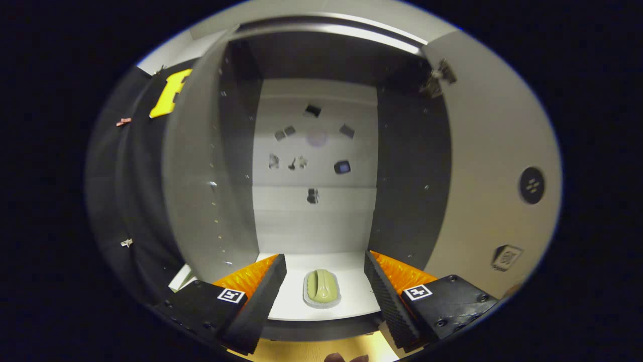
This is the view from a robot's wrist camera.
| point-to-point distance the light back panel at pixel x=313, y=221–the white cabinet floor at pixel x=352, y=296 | 24.4 centimetres |
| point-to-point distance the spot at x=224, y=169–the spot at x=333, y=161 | 27.0 centimetres |
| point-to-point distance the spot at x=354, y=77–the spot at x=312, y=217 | 47.2 centimetres |
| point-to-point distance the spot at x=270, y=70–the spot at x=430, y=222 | 54.0 centimetres |
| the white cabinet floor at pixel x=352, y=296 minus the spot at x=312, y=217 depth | -16.7 centimetres |
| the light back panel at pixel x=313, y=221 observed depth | 43.6 centimetres |
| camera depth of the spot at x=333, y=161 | 43.0 centimetres |
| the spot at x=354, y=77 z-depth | 36.3 centimetres |
